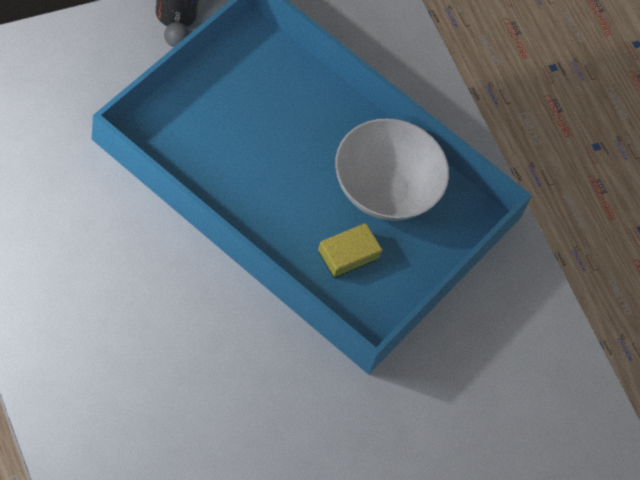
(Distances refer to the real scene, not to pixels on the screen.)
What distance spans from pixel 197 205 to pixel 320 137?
0.28m

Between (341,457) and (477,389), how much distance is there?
251 millimetres

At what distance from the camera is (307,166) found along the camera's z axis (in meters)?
2.91

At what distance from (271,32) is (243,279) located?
481 millimetres

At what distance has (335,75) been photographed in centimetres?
300.5

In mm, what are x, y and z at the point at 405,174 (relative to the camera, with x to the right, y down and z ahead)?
(142, -109, 2924)

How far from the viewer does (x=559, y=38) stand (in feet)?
12.81

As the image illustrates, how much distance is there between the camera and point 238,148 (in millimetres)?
2907

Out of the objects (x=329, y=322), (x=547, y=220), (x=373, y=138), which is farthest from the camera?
(x=547, y=220)

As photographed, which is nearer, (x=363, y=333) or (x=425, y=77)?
(x=363, y=333)

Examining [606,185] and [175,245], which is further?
[606,185]

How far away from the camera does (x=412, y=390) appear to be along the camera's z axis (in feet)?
9.01

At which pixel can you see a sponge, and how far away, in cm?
(349,250), 280.7 cm

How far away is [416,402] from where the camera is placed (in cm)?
273.7

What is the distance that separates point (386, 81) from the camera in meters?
2.93

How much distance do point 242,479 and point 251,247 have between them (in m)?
0.36

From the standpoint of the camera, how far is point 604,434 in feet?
9.04

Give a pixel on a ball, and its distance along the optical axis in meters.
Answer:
[175,33], 2.954 meters

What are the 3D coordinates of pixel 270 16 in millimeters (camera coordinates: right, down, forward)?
(-85, -385, 3031)
